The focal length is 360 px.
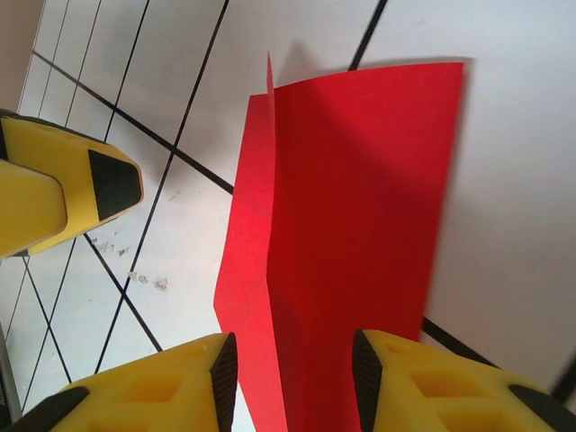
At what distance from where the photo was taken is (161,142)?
218 mm

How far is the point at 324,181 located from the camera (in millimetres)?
133

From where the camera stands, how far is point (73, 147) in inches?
5.51

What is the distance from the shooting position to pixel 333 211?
12.9 cm

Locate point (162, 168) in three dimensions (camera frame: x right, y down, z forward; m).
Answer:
(-0.076, -0.031, 0.214)

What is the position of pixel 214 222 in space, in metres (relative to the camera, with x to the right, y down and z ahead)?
(-0.036, 0.001, 0.177)

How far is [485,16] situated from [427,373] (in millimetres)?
102

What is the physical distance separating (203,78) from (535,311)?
18.4 centimetres

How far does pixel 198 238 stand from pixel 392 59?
0.398ft

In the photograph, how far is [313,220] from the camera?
0.134m

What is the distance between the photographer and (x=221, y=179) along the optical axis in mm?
176

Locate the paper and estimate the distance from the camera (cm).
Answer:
(360,198), 12.3 cm

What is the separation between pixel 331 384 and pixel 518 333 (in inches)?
2.42

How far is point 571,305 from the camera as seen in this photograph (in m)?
0.085

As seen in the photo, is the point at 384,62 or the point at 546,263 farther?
the point at 384,62

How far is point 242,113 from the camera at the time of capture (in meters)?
0.171

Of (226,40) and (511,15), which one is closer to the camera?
(511,15)

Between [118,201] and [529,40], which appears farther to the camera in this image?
[118,201]
